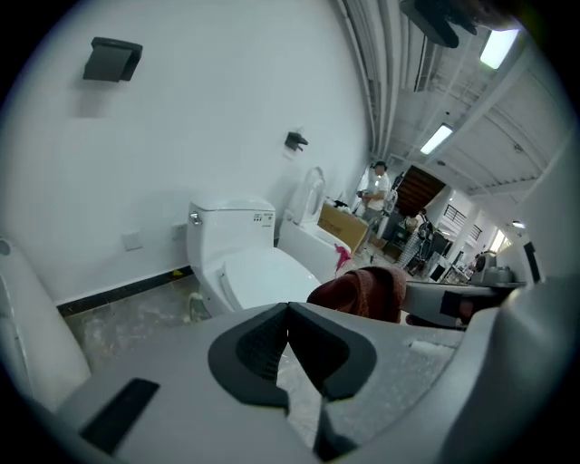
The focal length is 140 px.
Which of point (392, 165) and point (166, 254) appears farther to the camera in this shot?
point (392, 165)

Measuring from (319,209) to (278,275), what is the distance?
104.5cm

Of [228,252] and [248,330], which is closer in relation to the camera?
[248,330]

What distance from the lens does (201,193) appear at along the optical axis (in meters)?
0.65

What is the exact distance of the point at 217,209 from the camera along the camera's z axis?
18.07 inches

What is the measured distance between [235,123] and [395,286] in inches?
34.82

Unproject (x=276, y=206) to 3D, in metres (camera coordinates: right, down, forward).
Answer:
(-0.121, -0.262, 1.290)

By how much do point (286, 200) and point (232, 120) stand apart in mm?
895

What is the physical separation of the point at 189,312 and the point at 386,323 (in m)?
0.91

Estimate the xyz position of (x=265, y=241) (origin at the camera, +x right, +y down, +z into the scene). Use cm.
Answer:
(-12.8, 4.2, 71.0)

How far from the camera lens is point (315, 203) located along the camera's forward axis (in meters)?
1.36

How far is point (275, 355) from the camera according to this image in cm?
8.5

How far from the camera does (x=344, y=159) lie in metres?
2.16

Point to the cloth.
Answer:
(365, 289)

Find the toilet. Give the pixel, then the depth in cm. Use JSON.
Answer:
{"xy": [244, 265], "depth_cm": 47.2}

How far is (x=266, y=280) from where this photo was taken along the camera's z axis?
0.46 metres

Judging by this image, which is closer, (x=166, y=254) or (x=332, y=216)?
(x=166, y=254)

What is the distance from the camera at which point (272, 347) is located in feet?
0.27

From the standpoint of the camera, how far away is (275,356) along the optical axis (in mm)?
86
